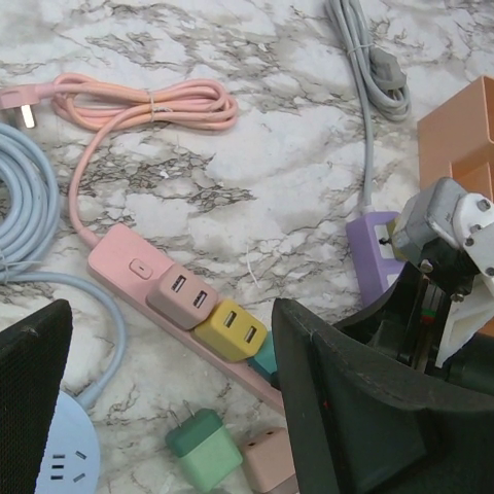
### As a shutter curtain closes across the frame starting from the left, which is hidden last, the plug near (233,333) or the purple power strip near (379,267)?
the purple power strip

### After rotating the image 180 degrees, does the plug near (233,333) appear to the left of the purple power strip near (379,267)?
no

